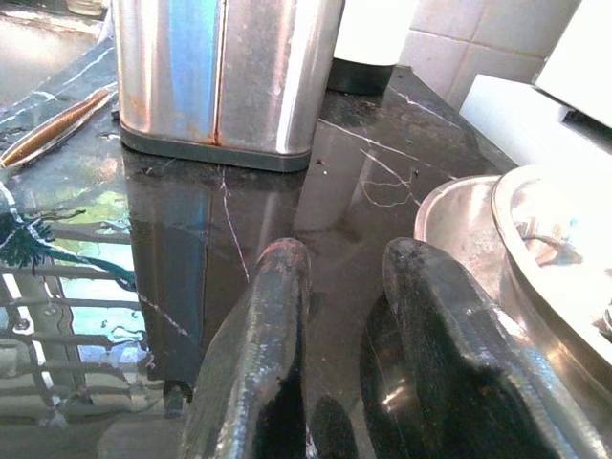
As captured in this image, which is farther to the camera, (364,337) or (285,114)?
(285,114)

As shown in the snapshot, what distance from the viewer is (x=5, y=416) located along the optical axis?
98 mm

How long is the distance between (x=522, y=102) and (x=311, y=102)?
0.30 metres

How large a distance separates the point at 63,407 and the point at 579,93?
1.411 ft

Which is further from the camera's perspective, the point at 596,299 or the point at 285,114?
the point at 285,114

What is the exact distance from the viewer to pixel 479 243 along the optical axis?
0.489ft

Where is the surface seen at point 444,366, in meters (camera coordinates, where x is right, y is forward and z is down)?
(0.024, 0.065, 0.024)

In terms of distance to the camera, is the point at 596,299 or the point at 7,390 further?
the point at 596,299

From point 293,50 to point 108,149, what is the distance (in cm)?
11.5

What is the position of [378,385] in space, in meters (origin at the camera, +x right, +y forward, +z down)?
(0.024, 0.126, 0.053)

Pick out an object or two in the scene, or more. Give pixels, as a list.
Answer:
- steel bowl (535, 259)

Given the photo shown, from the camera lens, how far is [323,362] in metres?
0.13

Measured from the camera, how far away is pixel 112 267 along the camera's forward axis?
0.477ft

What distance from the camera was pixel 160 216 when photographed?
0.579ft

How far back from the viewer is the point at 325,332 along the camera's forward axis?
14.0cm

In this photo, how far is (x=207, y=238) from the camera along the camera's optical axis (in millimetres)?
171

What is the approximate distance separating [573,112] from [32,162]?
16.90 inches

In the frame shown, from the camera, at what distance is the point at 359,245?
0.19 m
